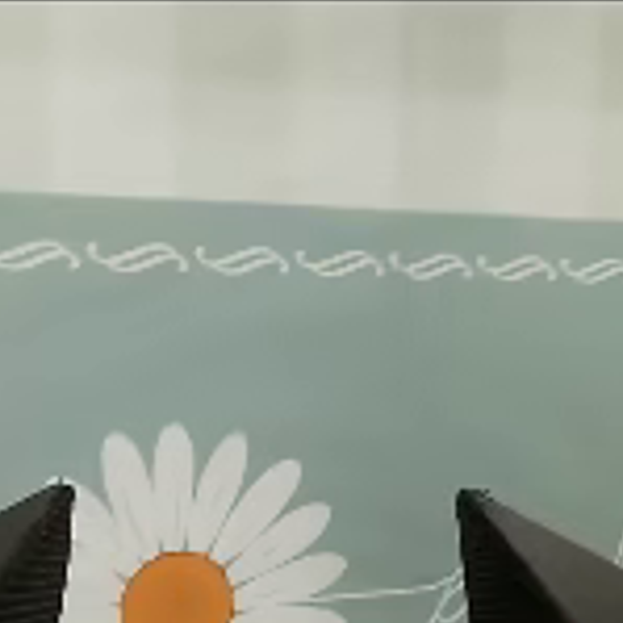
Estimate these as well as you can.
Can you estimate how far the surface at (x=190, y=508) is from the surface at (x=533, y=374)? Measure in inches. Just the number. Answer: 5
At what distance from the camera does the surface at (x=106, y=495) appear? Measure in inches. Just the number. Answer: 12
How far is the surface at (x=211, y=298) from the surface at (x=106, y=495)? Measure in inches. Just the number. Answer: 3
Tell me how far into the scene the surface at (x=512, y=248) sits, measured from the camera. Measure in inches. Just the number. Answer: 14
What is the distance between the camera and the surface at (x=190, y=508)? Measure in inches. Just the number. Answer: 13
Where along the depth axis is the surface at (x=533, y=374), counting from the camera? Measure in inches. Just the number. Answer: 15
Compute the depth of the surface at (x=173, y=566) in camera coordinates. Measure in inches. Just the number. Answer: 13
